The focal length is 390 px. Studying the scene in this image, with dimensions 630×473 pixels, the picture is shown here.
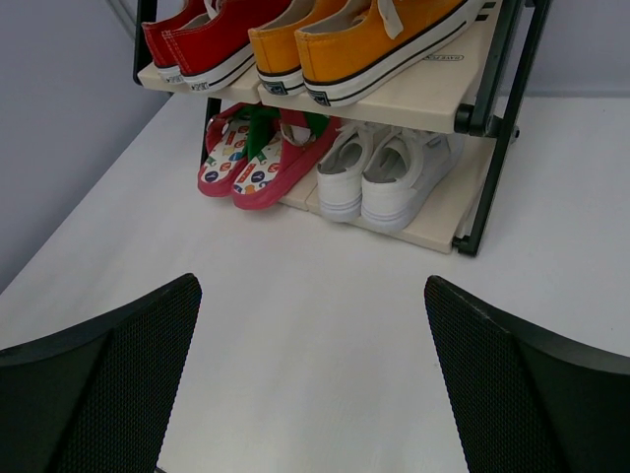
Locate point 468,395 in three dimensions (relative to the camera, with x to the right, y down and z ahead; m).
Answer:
(0.042, 0.044, 0.107)

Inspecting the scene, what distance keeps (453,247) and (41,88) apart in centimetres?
83.0

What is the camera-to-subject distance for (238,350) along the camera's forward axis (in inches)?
20.18

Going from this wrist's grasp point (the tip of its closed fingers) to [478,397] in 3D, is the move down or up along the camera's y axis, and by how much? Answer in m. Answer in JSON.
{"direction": "down", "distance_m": 0.024}

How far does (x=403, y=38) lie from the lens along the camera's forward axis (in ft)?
1.18

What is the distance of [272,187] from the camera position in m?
0.59

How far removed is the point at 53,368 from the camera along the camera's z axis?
6.7 cm

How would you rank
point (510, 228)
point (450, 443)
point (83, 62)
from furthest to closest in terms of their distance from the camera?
point (83, 62) > point (510, 228) > point (450, 443)

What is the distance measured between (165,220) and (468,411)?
26.78 inches

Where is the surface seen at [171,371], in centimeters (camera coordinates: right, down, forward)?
(-4.6, 4.2, 12.1)

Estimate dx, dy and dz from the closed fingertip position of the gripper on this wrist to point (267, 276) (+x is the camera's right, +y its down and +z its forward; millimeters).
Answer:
(-70, 41, 419)

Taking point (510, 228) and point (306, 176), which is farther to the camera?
point (306, 176)

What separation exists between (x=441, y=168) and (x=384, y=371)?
281 millimetres

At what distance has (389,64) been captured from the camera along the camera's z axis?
36.9 cm

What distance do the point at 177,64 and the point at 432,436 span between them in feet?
1.60

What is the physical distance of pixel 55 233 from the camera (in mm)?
779

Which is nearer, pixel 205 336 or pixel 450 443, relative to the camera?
pixel 450 443

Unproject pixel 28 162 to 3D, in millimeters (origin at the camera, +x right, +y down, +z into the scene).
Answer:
(-577, -148, 762)

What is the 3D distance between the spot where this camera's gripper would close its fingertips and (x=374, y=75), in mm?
280

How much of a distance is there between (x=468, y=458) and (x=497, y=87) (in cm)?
30.5

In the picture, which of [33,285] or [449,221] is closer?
[449,221]

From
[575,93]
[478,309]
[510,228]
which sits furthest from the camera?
[575,93]

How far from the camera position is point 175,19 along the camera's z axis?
46.1cm

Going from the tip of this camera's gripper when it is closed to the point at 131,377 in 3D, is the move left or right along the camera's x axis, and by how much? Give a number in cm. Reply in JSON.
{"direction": "left", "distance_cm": 4.3}

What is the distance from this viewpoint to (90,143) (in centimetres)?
86.4

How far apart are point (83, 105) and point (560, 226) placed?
93.3cm

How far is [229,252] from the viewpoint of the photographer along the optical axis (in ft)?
2.02
